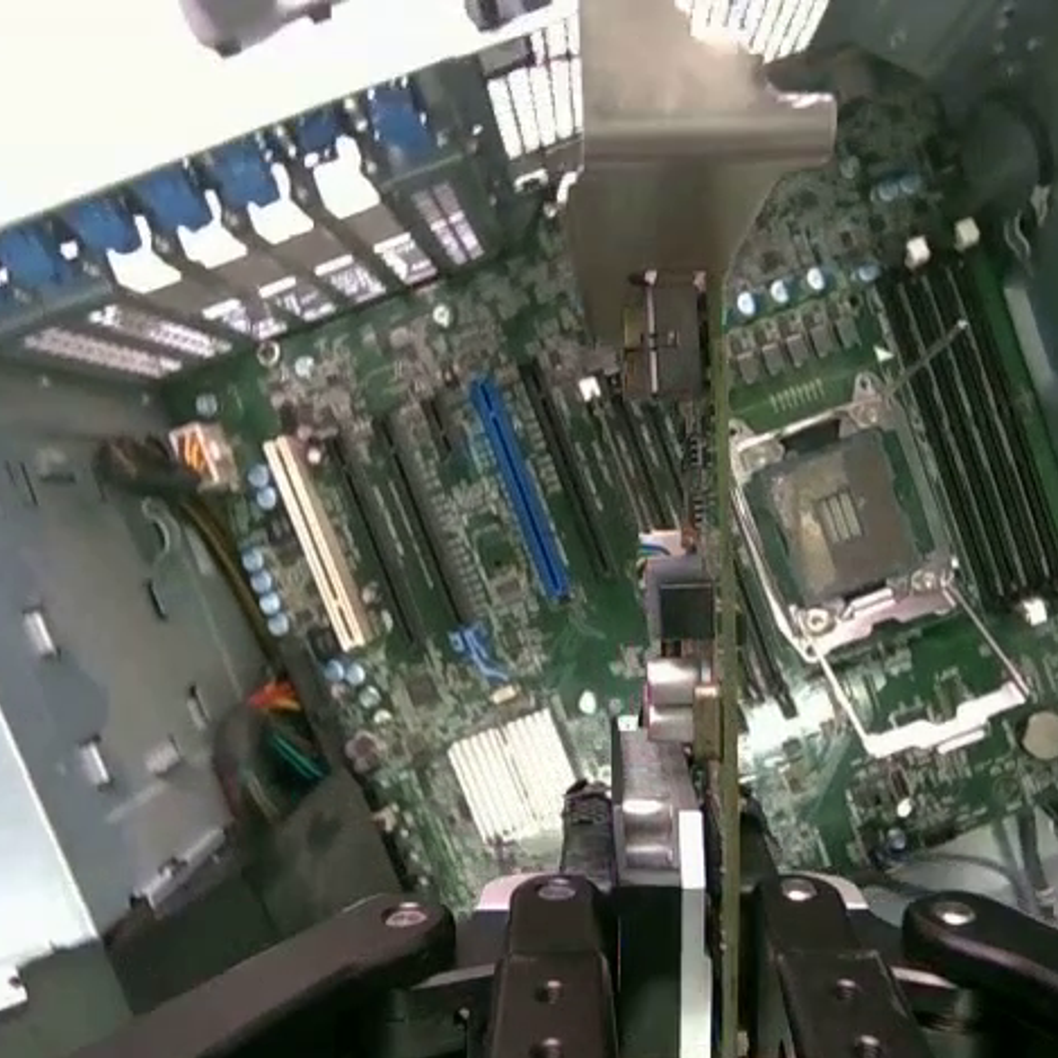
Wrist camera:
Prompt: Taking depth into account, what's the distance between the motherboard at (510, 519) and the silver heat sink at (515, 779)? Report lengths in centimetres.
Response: 10.4cm

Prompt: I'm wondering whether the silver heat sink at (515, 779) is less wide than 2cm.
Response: no

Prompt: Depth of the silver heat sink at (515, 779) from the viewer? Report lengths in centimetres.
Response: 35.8cm

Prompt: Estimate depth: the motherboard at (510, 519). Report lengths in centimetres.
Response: 35.5cm

